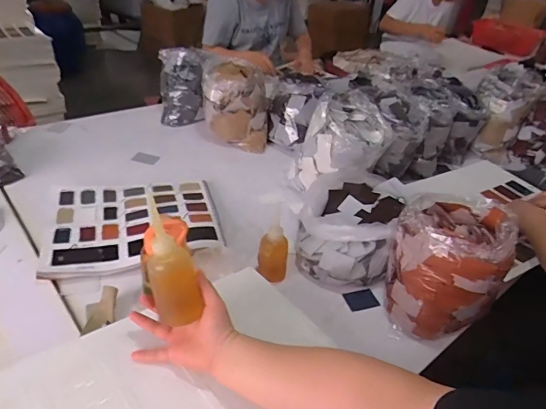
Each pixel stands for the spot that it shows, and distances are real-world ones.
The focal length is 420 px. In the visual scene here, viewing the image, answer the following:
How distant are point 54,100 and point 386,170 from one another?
5.932 feet

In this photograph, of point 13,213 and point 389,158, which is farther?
point 389,158

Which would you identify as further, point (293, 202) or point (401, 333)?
point (293, 202)

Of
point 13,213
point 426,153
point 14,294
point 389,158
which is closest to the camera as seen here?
point 14,294

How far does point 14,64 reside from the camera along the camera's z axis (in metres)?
2.033

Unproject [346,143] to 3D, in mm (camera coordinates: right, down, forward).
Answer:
(168, -140, 955)

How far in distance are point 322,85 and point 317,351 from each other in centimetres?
98.1

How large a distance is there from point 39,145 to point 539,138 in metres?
1.496

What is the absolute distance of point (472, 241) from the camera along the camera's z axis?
0.703m

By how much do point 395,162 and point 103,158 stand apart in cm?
82.0

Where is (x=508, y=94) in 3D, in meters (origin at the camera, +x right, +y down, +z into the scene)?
(0.729, -0.341, 1.293)

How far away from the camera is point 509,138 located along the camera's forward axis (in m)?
1.341

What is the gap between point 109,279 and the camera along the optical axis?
81.1 centimetres

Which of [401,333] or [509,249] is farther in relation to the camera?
[401,333]

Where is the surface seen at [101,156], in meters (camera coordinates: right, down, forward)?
(-0.488, -0.138, 1.184)

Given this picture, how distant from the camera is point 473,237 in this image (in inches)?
28.16

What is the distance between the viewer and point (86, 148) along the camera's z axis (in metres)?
1.186

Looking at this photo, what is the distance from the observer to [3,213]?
0.939 m

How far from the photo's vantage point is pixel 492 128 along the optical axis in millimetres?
1334

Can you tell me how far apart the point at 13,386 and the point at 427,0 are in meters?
2.648

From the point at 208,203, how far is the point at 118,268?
0.281m

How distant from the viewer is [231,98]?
121.3 cm

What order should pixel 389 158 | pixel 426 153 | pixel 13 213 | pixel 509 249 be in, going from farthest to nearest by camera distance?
pixel 426 153 → pixel 389 158 → pixel 13 213 → pixel 509 249
